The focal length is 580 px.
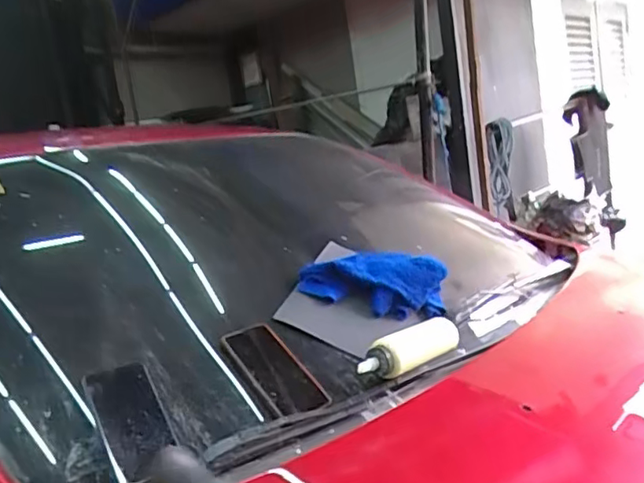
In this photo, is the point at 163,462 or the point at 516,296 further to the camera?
the point at 516,296

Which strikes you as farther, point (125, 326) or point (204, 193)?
point (204, 193)

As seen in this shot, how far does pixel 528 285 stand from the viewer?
1.231 meters

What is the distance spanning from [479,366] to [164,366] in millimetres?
1109

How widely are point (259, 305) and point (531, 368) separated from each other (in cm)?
104.1

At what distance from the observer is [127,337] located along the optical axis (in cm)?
80.1

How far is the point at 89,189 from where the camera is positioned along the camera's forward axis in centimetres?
200.6

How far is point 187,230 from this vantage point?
1262 millimetres

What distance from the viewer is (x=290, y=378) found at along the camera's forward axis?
0.785 m

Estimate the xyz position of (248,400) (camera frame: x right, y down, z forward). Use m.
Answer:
(-0.095, 0.204, 0.742)

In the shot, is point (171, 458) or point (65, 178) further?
point (65, 178)

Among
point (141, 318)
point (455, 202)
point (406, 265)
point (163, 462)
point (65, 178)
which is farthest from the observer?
point (455, 202)

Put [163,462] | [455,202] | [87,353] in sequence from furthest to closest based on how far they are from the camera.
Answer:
1. [455,202]
2. [87,353]
3. [163,462]

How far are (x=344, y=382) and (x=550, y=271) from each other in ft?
2.245

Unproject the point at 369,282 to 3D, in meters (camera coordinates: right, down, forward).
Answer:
(0.079, 0.068, 0.980)

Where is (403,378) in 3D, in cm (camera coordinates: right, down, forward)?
(11.3, 19.0, 80.6)

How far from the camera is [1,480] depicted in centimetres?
61.4

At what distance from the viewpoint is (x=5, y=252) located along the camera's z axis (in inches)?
41.22

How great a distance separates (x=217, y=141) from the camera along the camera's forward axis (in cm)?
162.0

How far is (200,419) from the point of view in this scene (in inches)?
27.83

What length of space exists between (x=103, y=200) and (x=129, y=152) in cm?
71.3

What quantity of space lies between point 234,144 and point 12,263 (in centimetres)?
75.3

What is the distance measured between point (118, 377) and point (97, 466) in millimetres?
116
